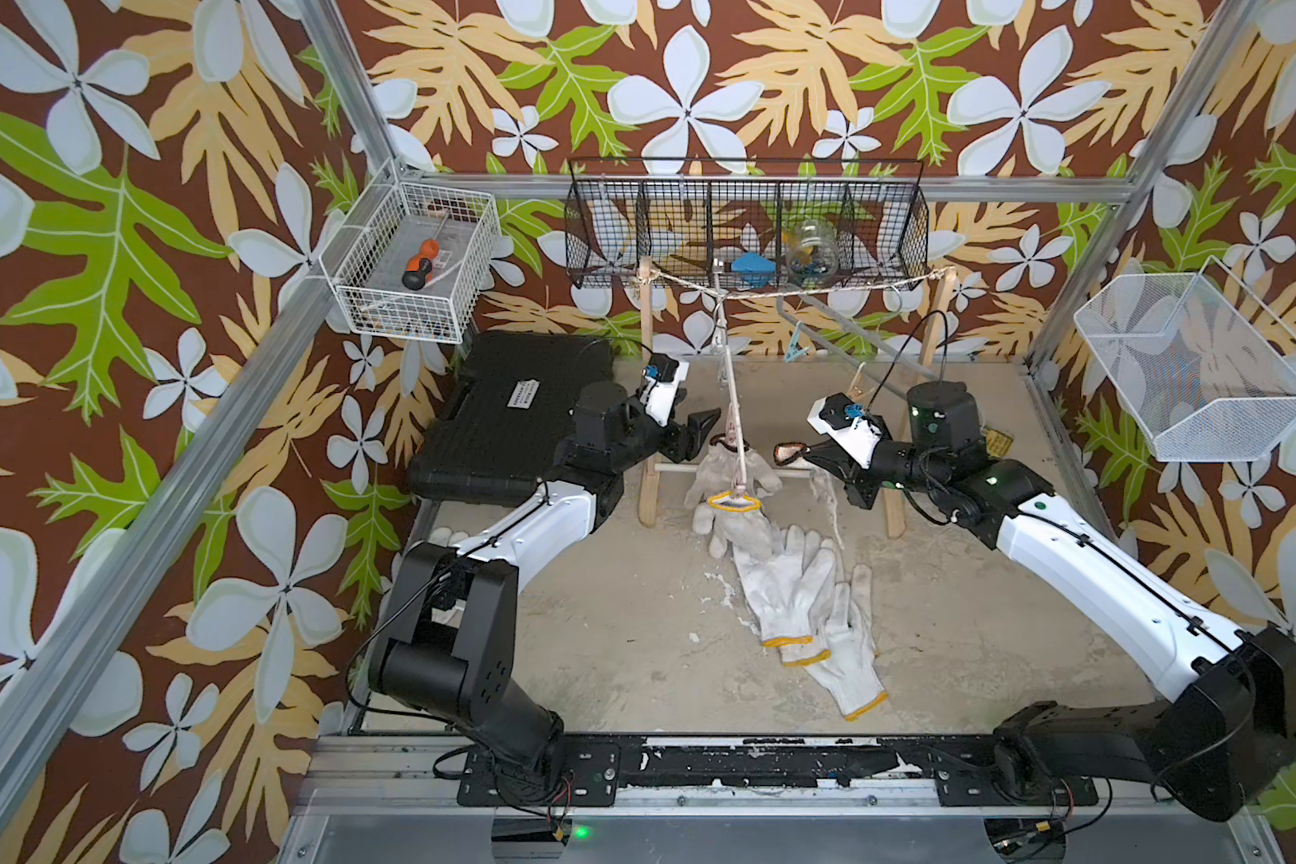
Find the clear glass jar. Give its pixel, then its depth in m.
(814, 257), 0.995 m
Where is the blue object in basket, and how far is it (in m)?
(751, 268), 0.959 m
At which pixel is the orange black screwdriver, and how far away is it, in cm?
(420, 269), 81.2 cm
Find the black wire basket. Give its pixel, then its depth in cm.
(714, 221), 99.3 cm
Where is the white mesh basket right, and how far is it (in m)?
(1205, 370), 0.827 m
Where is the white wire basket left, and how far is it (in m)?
(414, 258), 0.815 m
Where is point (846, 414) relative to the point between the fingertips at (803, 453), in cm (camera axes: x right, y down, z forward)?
3.1, -5.1, -12.3
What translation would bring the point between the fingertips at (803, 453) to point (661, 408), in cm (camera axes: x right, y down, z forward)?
-18.7, -5.9, 0.7
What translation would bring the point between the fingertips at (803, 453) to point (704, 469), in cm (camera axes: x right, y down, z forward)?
-13.7, 3.4, 14.3
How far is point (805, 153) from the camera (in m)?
0.92
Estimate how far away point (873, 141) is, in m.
0.91
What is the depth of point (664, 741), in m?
0.79
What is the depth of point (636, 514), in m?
0.99
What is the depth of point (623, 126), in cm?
89.5
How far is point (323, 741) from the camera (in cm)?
78.9
